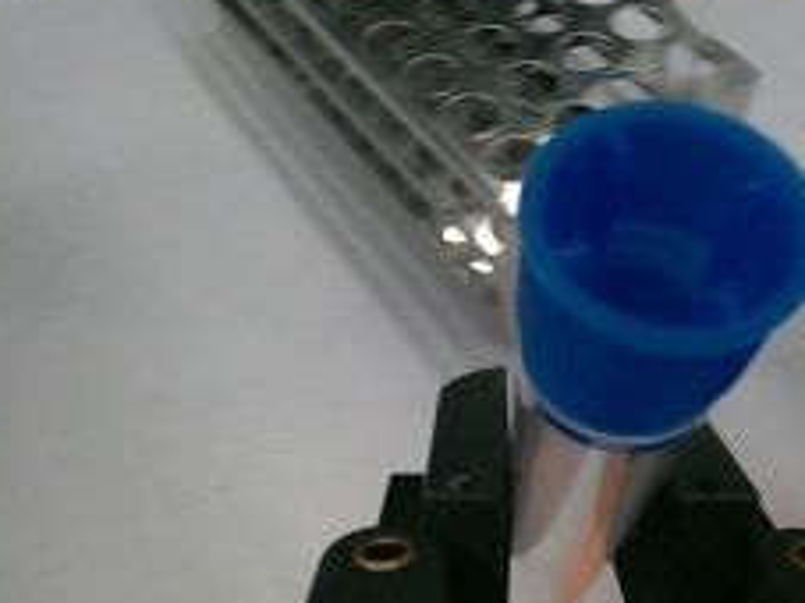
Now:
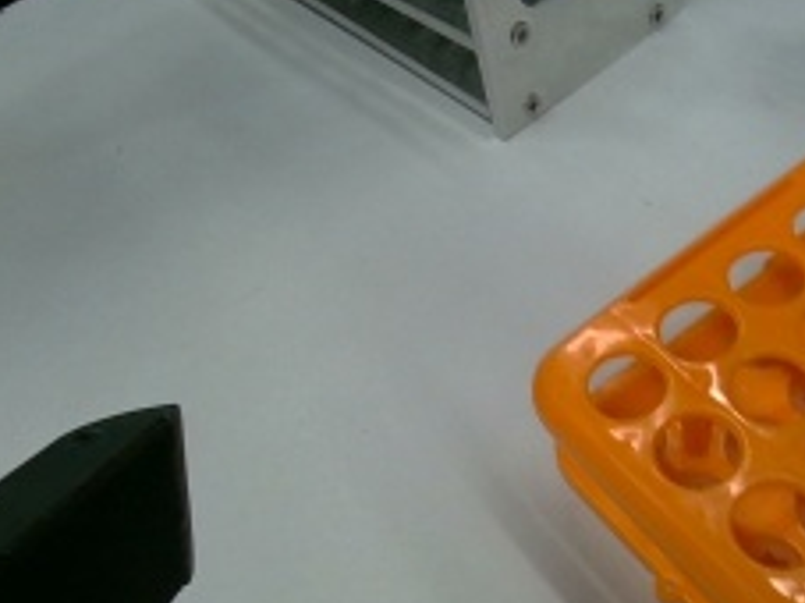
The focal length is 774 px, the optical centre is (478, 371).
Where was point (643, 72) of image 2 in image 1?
hidden
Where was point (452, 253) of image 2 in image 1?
hidden
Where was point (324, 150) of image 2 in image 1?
[310, 310]
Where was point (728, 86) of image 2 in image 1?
hidden
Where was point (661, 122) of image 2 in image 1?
hidden
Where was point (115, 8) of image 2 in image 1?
[79, 37]
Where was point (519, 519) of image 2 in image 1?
out of view
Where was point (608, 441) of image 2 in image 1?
out of view
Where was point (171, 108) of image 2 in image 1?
[138, 203]
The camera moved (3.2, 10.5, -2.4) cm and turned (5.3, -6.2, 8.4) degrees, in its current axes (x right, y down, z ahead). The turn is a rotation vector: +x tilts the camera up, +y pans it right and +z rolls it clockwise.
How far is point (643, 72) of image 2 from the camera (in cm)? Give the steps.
Same point in image 1: hidden, so can't triangulate
Estimated depth ≈ 31.0 cm
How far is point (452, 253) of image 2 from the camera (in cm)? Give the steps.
Same point in image 1: hidden, so can't triangulate
Estimated depth ≈ 27.7 cm
